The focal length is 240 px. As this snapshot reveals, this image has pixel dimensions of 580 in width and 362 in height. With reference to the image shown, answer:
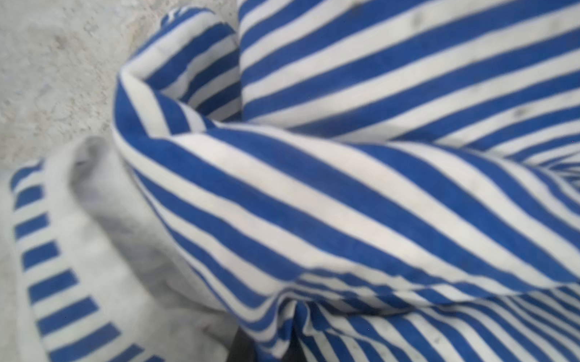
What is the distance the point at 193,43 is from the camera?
0.069 meters

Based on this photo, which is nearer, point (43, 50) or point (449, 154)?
point (449, 154)

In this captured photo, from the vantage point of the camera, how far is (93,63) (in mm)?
96

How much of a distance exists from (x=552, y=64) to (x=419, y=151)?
31 mm

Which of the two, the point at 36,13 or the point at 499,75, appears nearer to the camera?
the point at 499,75

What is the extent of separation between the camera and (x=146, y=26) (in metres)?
0.102

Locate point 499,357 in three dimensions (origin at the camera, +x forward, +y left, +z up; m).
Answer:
(0.070, -0.055, -0.043)

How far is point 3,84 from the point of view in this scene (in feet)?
0.292

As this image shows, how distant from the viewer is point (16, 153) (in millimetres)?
88

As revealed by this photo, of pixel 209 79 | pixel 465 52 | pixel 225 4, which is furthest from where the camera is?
pixel 225 4

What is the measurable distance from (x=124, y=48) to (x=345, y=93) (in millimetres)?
100

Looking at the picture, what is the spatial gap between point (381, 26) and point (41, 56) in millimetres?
131

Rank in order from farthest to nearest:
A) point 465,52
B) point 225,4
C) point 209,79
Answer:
1. point 225,4
2. point 209,79
3. point 465,52

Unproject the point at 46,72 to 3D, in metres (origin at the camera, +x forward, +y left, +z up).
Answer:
(0.093, 0.103, 0.043)

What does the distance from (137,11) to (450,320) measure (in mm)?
157

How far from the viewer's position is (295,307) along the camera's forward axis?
0.077 m

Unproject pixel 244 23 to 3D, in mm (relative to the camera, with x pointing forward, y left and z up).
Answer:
(68, 13, 41)

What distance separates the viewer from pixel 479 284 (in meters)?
0.066

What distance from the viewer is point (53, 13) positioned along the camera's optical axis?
0.312ft

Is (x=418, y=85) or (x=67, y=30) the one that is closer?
(x=418, y=85)

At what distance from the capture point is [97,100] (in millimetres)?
95

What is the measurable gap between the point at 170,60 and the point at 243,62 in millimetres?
20
